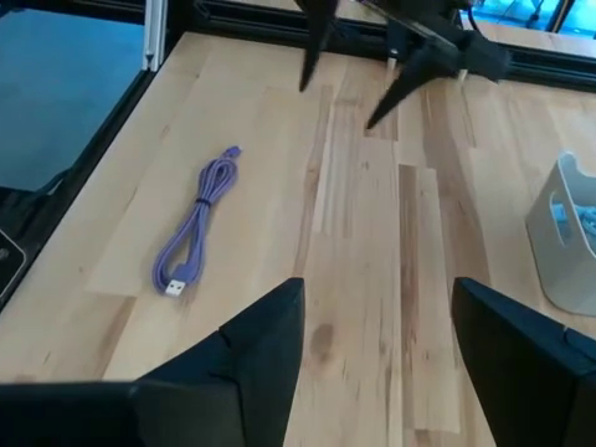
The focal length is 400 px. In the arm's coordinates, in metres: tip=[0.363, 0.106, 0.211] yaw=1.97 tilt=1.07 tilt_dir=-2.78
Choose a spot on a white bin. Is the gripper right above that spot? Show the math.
White bin: pixel (591, 289)
Where the gripper would land: below the picture
Error right in the picture ~ 0.211 m
Error up in the picture ~ 0.123 m
Picture right, in the arm's axes = (cos(yaw), sin(yaw)) = (cos(1.97), sin(1.97)) = (-0.389, 0.921)
Picture up, in the arm's axes = (-sin(yaw), cos(yaw)) = (-0.921, -0.389)
Move = error right * picture right + error up * picture up = 0.211 * (-0.389, 0.921) + 0.123 * (-0.921, -0.389) = (-0.195, 0.146) m
New position = tip + move = (0.363, 0.106) + (-0.195, 0.146) = (0.168, 0.252) m
Distance to move = sqrt((-0.195)**2 + 0.146**2) = 0.244 m
Lined up (within 0.02 m)? 0.244 >= 0.02, so no
